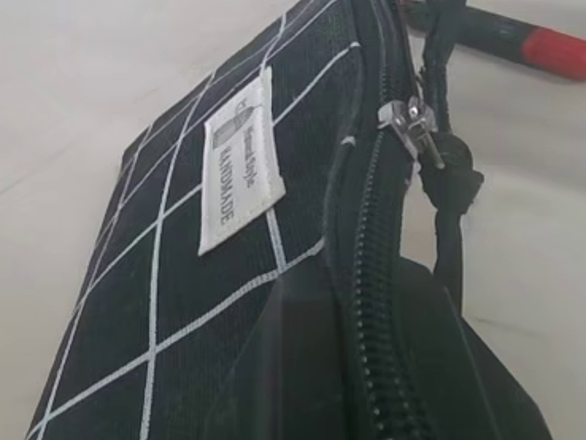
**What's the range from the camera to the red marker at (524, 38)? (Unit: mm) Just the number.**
299

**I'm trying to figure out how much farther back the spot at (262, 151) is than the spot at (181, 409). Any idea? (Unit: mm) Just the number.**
37

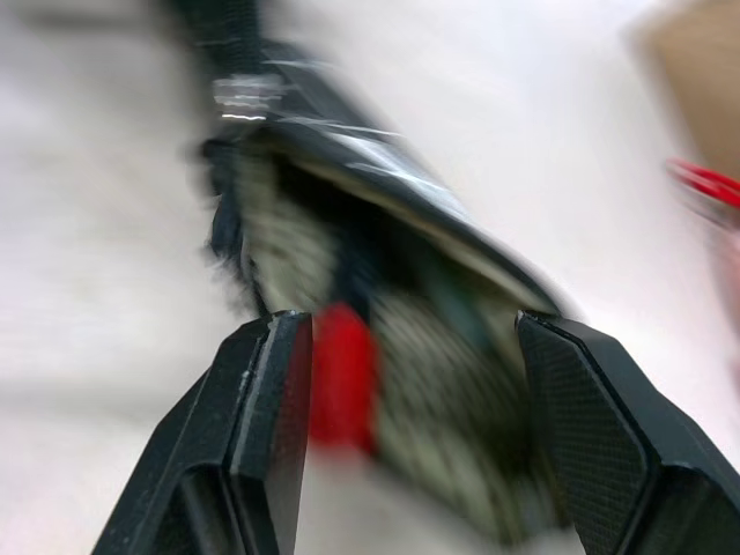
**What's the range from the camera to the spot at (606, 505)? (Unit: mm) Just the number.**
67

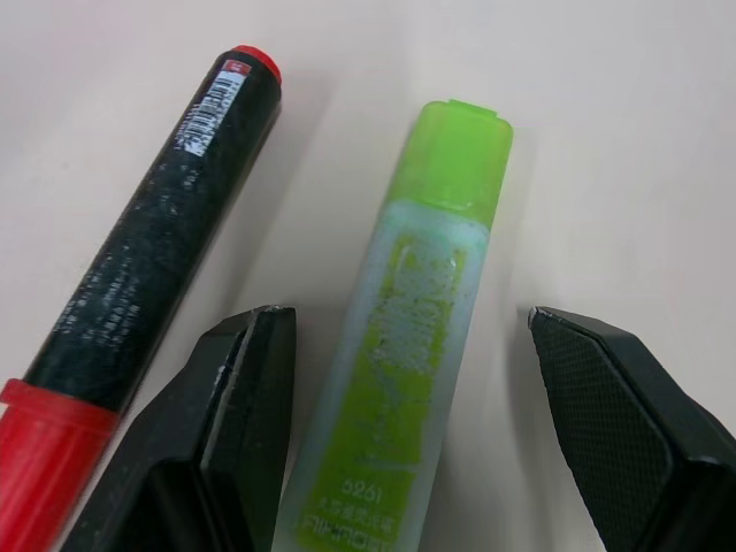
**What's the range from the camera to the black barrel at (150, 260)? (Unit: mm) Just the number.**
92

